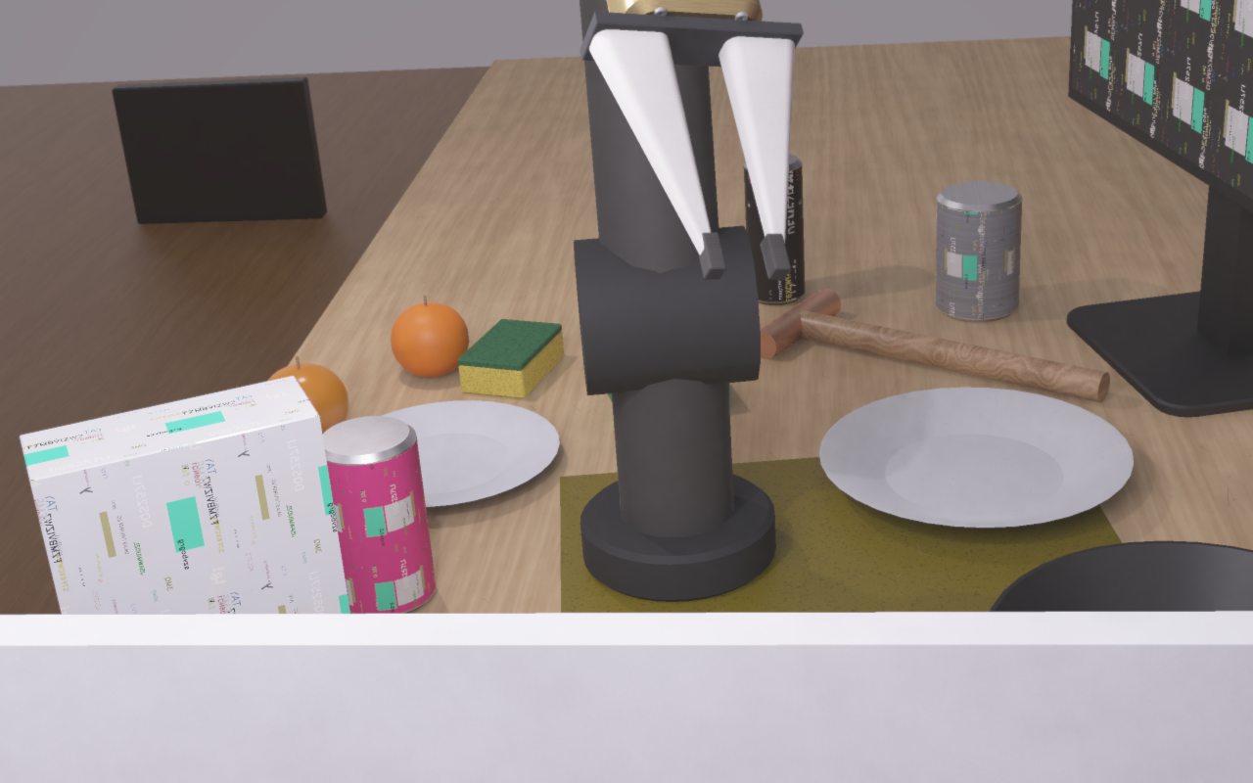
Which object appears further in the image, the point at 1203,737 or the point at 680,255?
the point at 680,255

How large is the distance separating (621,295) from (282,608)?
0.284m

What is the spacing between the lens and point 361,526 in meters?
1.099

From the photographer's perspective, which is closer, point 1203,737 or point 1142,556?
point 1203,737

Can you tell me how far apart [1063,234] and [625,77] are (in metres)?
1.147

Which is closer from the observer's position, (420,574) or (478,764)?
(478,764)

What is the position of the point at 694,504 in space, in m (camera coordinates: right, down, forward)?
(0.045, 0.075, 1.127)

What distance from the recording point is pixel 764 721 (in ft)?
1.930

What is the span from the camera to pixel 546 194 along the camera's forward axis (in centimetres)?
193.6

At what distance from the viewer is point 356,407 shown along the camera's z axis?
1.442 meters

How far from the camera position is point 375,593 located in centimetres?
112.0

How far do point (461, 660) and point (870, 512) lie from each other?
2.202 ft

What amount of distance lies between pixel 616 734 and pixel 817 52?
6.464 ft

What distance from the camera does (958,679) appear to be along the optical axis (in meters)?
0.573

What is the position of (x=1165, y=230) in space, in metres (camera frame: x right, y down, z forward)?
(0.537, -0.160, 1.700)

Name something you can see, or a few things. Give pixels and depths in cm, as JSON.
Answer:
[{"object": "plate", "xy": [976, 457], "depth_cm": 127.7}, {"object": "sponge", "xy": [511, 358], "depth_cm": 143.4}]

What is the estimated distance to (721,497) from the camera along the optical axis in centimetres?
113.9

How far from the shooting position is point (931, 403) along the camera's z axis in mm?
1337
